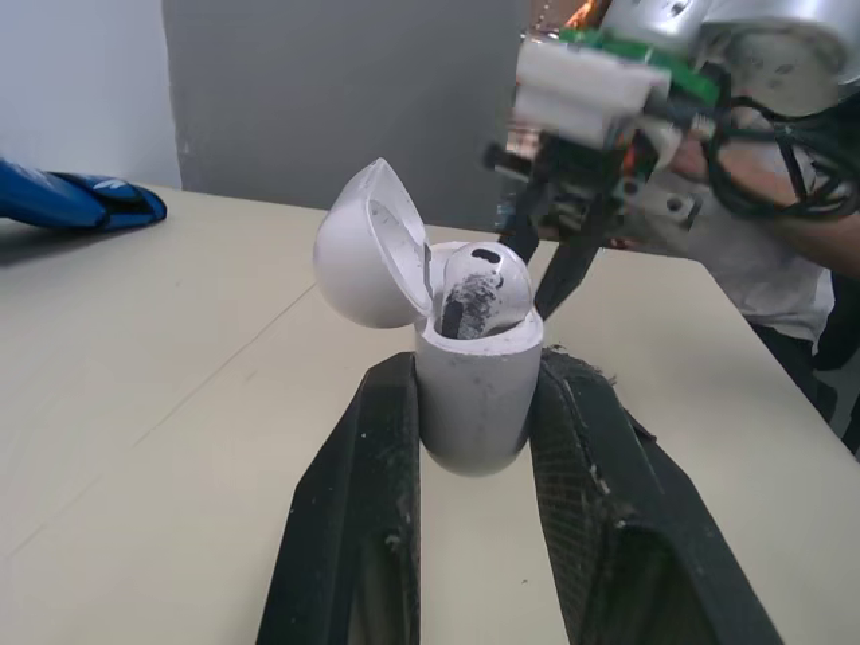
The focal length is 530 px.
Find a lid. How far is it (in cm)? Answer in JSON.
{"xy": [371, 251], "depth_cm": 7.1}
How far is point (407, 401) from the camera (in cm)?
7.5
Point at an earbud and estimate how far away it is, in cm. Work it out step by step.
Pixel: (488, 296)
Edge pixels: (485, 335), (492, 242)
Size in pixels = √((492 − 485)² + (335 − 242)²) = 93 px
True size ≈ 1.5 cm
Distance = focal length × true size ÷ size in pixels = 530 × 1.5 ÷ 93 = 8.5 cm
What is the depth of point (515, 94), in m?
0.18
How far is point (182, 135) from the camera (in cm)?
81.5
